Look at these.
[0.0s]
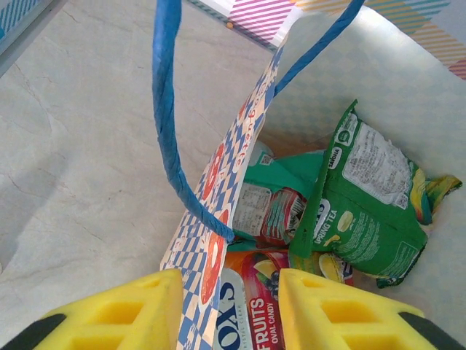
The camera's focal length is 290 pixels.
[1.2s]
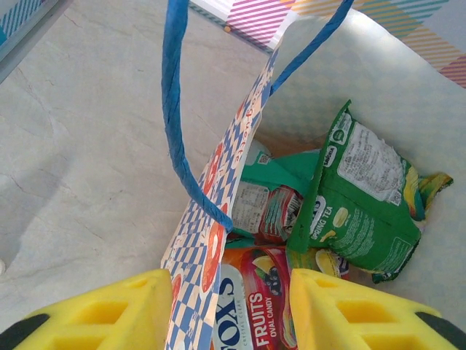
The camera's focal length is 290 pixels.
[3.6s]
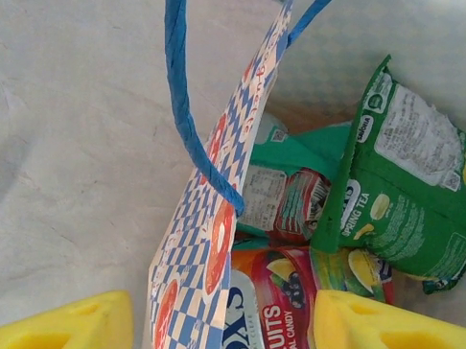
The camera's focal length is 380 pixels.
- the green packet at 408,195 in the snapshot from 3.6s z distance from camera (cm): 26
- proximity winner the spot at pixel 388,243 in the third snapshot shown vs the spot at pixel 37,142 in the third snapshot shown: spot at pixel 388,243 in the third snapshot shown
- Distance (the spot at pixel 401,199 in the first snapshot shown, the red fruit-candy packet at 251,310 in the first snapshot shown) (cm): 16
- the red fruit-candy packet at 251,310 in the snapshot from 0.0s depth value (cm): 24
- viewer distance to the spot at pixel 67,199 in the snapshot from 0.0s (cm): 34
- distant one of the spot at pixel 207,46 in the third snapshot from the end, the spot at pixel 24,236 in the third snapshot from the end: spot at pixel 207,46 in the third snapshot from the end
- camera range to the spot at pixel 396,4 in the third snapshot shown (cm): 22
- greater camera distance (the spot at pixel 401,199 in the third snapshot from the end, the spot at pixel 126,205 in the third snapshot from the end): spot at pixel 126,205 in the third snapshot from the end
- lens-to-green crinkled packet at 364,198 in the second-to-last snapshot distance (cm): 25
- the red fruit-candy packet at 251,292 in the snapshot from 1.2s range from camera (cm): 24
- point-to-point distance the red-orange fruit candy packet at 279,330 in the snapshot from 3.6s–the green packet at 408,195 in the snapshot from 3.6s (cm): 13
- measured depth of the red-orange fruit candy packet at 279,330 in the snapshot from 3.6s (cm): 25
